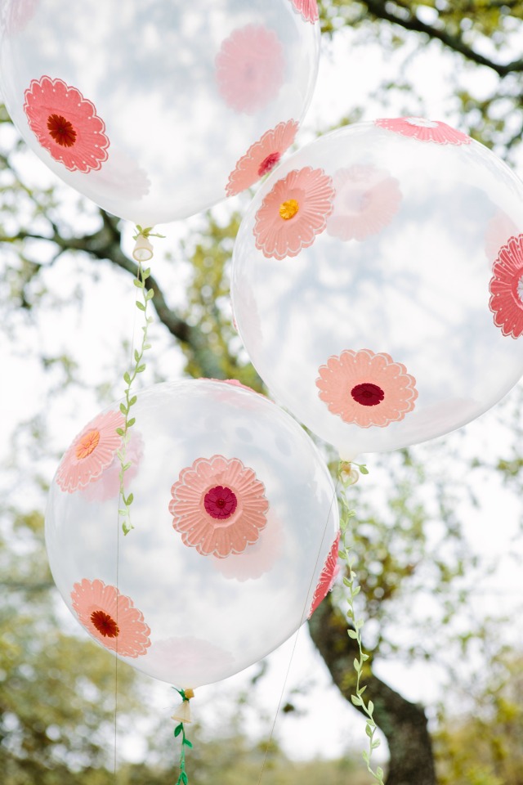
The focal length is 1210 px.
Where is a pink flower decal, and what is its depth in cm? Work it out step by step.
Pixel: (218, 506)
Opposite edges: (202, 458), (234, 553)
Span in pixels = √((234 - 202)² + (553 - 458)²) = 100 px
True span ≈ 19.3 cm
Depth = focal length × true span / span in pixels = 1210 × 19.3 / 100 = 233.5 cm
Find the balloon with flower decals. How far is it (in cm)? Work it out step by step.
Pixel: (193, 531)
Opposite edges: (131, 664), (259, 396)
Span in pixels = √((259 - 131)² + (664 - 396)²) = 297 px
True span ≈ 57.6 cm
Depth = focal length × true span / span in pixels = 1210 × 57.6 / 297 = 234.7 cm
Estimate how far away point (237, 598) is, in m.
2.315
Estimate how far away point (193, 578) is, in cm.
230.1
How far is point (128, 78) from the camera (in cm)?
222.7
